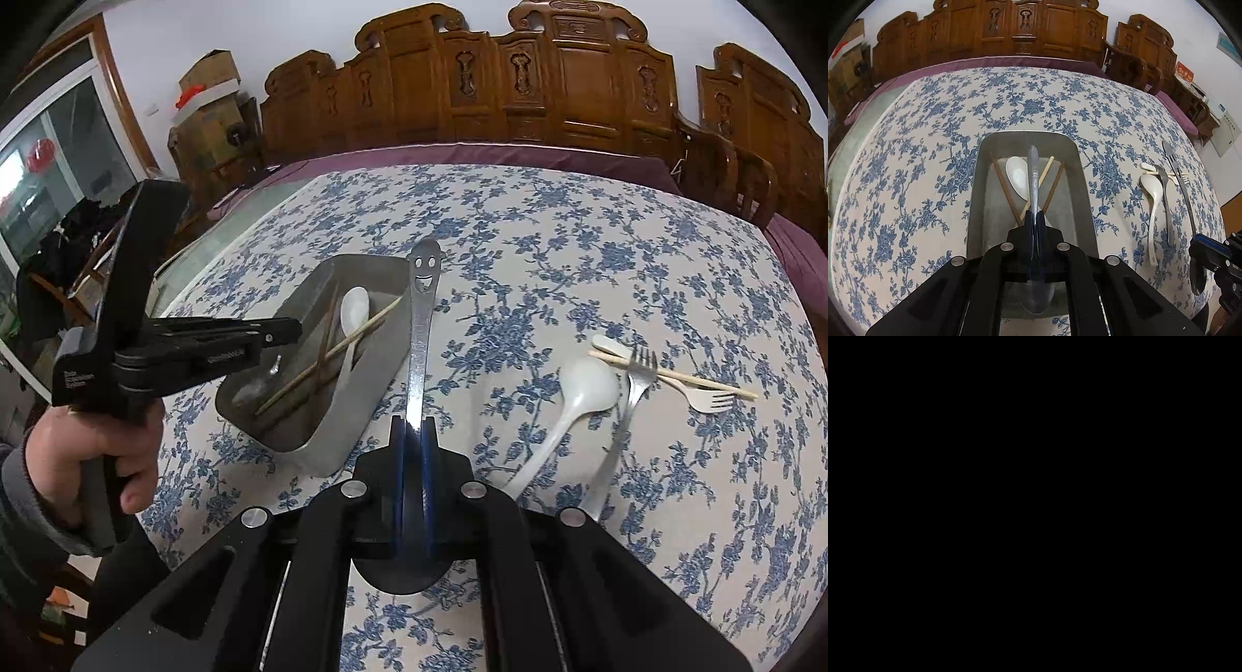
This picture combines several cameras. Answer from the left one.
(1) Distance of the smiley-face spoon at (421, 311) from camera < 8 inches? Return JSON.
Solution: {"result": true}
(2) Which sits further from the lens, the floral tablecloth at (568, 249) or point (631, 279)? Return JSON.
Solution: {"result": "floral tablecloth at (568, 249)"}
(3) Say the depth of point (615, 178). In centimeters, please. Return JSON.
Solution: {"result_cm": 69.6}
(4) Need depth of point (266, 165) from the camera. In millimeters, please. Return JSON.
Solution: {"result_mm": 1611}
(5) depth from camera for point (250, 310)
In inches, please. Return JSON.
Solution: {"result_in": 16.0}
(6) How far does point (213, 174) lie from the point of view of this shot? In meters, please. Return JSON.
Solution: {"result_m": 1.340}
